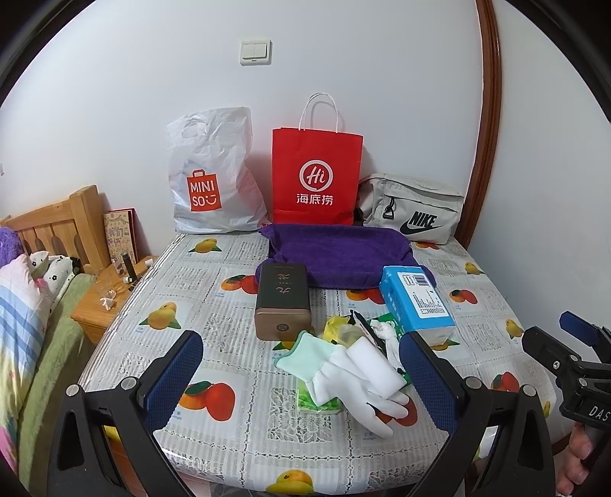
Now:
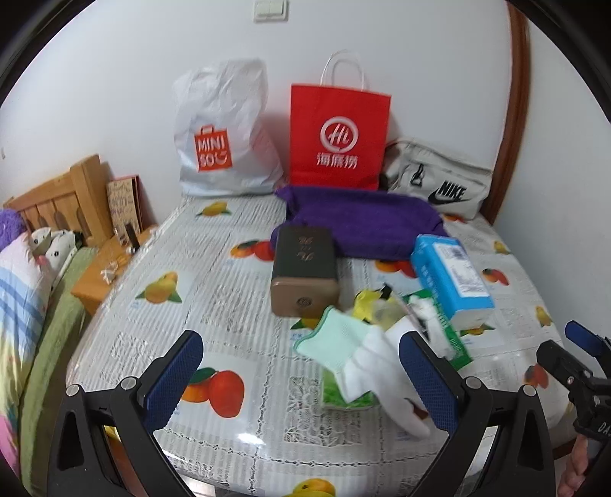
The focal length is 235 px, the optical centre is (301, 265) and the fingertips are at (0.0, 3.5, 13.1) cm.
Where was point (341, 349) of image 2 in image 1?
[312, 364]
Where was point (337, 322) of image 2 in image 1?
[309, 343]
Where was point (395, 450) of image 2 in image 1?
[362, 448]
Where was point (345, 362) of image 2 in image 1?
[314, 374]
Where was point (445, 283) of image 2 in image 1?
[406, 307]
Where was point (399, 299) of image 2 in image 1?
[361, 323]
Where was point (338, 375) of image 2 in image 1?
[308, 384]
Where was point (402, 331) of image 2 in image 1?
[360, 348]
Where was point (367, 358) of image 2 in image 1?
[332, 370]
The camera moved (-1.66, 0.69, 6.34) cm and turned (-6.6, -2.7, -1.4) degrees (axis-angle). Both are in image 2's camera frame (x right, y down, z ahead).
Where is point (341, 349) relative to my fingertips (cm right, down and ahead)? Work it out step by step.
Same point in image 1: (312, 364)
Lens distortion: too large to triangulate
Estimated depth ≈ 22.2 cm
Right of the camera ≈ 4.0 cm
Down from the camera ≈ 8.3 cm
From the fingertips = (right, down, depth) - fingertips = (4.0, 8.3, 22.2) - (0.0, 3.5, 13.1) = (4.0, 4.8, 9.1) cm
Between the fingers? no
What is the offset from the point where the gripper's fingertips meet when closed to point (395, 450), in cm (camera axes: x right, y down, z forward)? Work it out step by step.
Same point in image 1: (362, 448)
Lens distortion: too large to triangulate
Estimated depth ≈ 17.0 cm
Right of the camera ≈ 9.5 cm
Down from the camera ≈ 18.9 cm
From the fingertips = (right, down, depth) - fingertips = (9.5, 18.9, 17.0) - (0.0, 3.5, 13.1) = (9.5, 15.4, 3.9) cm
Between the fingers? no
